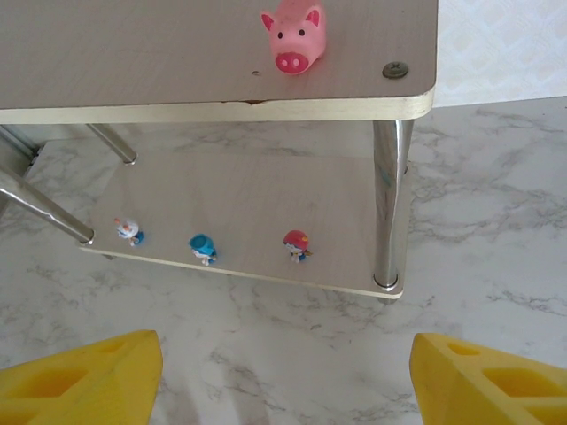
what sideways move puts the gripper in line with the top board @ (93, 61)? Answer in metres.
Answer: 0.145 left
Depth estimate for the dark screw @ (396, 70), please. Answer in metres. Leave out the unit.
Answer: 0.173
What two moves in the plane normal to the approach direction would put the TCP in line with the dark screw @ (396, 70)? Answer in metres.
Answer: 0.055 right, 0.065 up
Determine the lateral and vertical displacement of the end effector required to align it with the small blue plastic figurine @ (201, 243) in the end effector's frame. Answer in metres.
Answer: 0.108 left, 0.146 down
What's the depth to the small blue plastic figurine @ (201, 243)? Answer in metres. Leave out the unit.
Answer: 0.444
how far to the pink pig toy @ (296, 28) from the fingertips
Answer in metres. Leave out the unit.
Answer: 0.154
